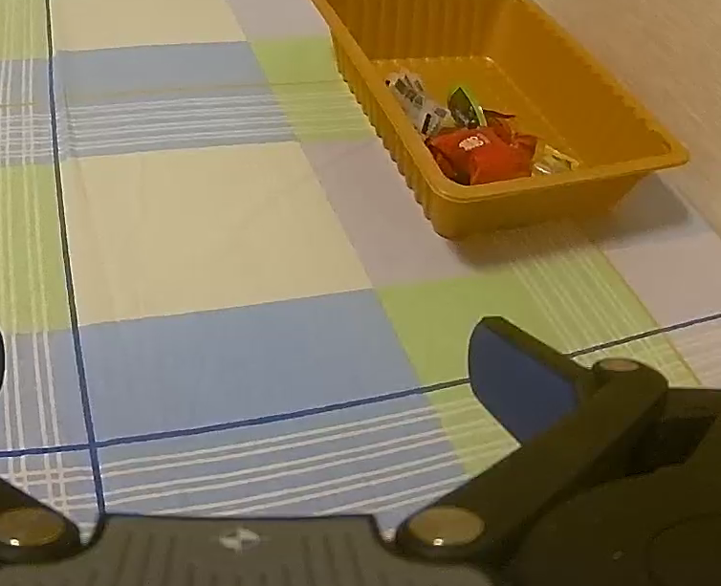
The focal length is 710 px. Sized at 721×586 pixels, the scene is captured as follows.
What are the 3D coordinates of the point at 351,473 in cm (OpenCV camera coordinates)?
(-0.2, 9.0, 35.1)

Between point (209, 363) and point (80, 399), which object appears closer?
point (80, 399)

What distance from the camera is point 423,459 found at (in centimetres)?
36.3

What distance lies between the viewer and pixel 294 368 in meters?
0.386

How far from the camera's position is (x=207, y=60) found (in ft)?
1.869

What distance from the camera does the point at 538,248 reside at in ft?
1.587

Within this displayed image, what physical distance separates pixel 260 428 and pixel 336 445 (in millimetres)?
39

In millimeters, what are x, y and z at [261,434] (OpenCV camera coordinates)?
(-48, 72, 356)

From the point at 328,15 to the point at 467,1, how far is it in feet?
0.516

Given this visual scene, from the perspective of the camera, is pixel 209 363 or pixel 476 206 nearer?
pixel 209 363

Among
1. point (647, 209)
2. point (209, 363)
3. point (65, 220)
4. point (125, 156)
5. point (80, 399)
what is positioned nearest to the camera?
point (80, 399)

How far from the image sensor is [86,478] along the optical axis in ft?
1.043

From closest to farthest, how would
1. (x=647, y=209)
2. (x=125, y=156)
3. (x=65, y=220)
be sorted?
(x=65, y=220) < (x=125, y=156) < (x=647, y=209)

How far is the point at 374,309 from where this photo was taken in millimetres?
424

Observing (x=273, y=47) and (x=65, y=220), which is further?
(x=273, y=47)

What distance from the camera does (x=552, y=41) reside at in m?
0.581

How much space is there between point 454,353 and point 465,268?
70mm

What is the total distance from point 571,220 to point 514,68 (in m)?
0.188

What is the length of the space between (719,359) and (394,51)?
379 mm

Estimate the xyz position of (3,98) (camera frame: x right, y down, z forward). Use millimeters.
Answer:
(-276, -145, 491)

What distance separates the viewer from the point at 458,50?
633 mm

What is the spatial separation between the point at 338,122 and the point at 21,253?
0.859 ft

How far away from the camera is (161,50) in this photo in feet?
1.873
